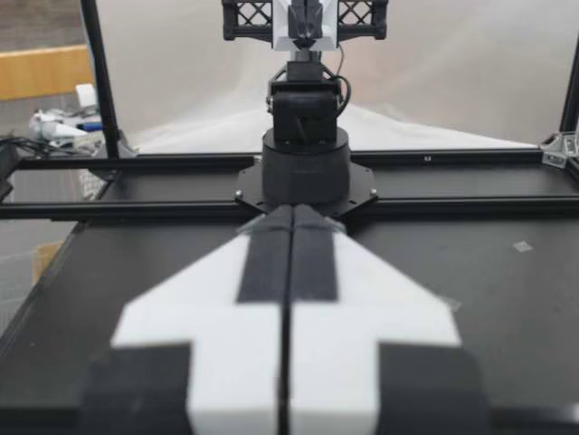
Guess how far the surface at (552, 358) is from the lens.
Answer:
558 mm from the camera.
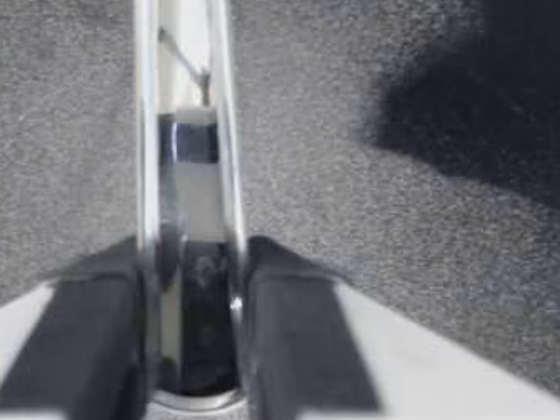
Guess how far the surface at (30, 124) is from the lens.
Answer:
197 mm from the camera.
